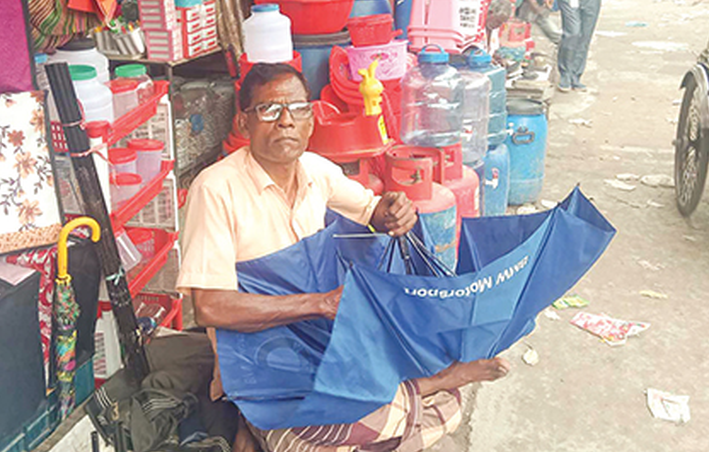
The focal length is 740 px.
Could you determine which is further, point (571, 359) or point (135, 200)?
point (571, 359)

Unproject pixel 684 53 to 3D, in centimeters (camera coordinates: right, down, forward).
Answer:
(516, -270, 1165)

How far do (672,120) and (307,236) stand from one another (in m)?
6.81

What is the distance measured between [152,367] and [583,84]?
8.14 metres

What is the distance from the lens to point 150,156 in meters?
3.21

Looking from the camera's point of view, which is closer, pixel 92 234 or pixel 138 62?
pixel 92 234

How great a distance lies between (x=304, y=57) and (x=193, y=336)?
2.06 meters

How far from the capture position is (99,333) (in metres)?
2.85

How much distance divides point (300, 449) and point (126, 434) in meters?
0.60

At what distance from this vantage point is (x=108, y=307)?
2.85m

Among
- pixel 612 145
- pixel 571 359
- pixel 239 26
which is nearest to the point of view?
pixel 571 359

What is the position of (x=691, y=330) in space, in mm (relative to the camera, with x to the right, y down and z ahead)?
(1844, 567, 4158)

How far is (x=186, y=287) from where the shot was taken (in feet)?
7.06

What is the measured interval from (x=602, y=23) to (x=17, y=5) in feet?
48.0

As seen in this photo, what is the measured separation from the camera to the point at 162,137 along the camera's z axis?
3.51 m

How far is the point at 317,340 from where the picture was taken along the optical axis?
2383 millimetres

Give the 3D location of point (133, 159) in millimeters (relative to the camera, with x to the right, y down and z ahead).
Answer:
(-919, -277, 3053)

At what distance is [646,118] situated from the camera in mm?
8135

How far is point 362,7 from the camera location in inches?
184

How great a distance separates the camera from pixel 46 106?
7.85 ft

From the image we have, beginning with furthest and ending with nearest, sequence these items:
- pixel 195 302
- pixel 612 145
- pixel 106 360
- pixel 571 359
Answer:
pixel 612 145
pixel 571 359
pixel 106 360
pixel 195 302

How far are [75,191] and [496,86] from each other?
10.7 feet

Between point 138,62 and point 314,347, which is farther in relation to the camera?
point 138,62
